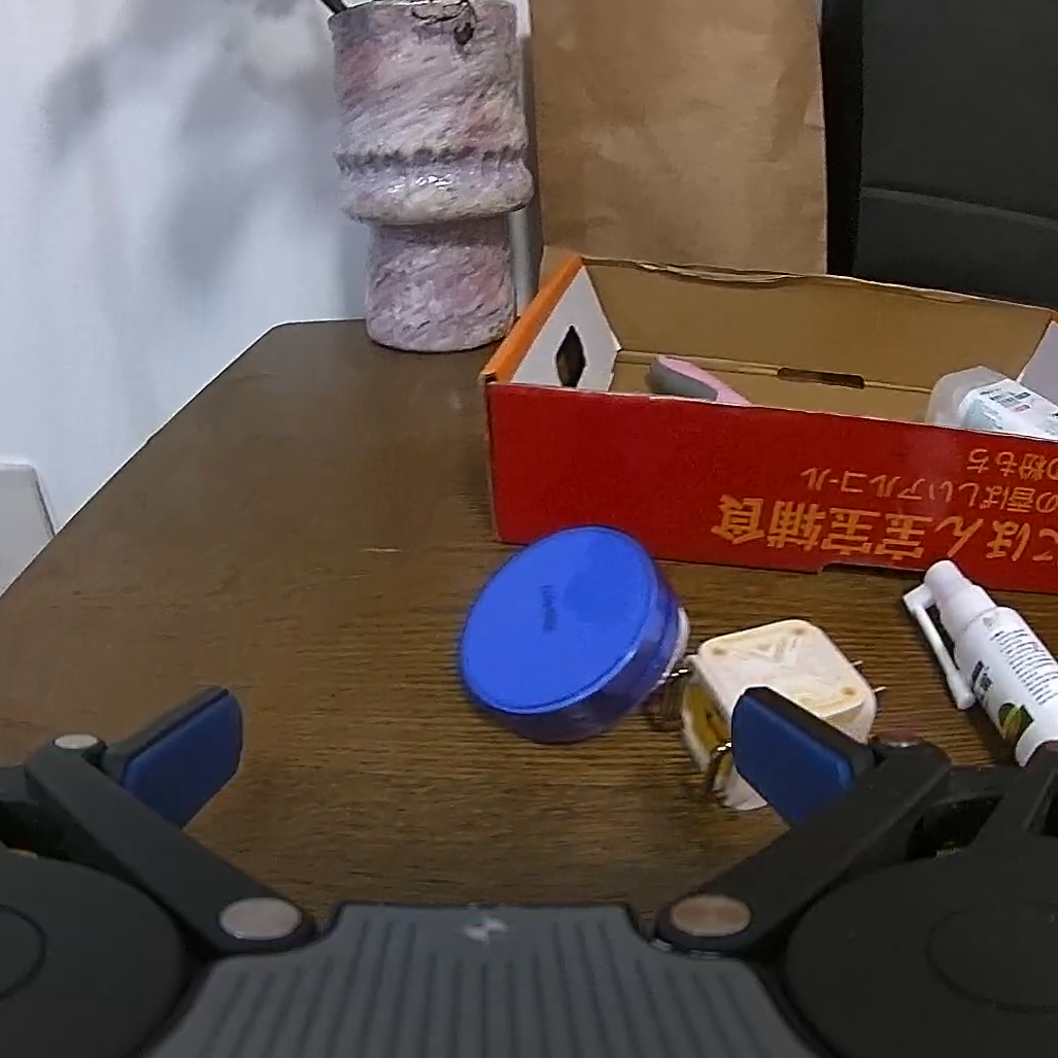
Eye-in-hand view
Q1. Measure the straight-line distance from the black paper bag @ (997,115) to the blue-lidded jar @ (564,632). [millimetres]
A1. 454

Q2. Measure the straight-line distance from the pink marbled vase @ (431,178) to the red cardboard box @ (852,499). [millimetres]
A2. 314

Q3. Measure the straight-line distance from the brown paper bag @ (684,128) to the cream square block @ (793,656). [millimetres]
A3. 391

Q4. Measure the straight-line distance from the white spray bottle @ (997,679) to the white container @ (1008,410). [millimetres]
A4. 179

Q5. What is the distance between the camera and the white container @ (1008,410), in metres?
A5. 0.307

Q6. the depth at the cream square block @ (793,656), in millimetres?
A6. 194

